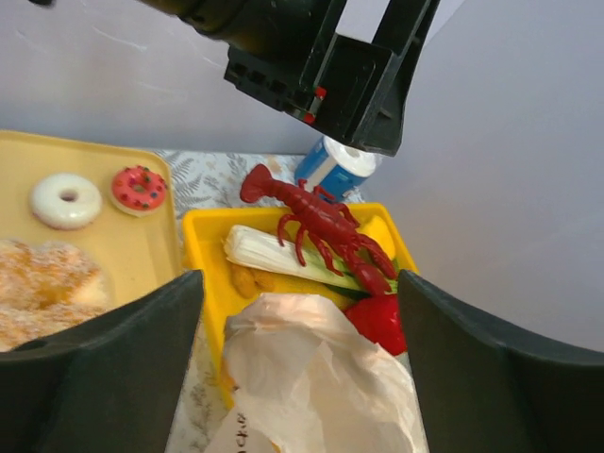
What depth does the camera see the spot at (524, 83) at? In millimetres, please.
around 523mm
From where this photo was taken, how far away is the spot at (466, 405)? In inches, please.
around 3.4in
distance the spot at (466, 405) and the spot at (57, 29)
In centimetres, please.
around 49.5cm
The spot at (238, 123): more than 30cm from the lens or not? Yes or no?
yes
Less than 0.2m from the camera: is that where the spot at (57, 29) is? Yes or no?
no
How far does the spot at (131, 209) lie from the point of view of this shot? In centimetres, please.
around 45.8cm
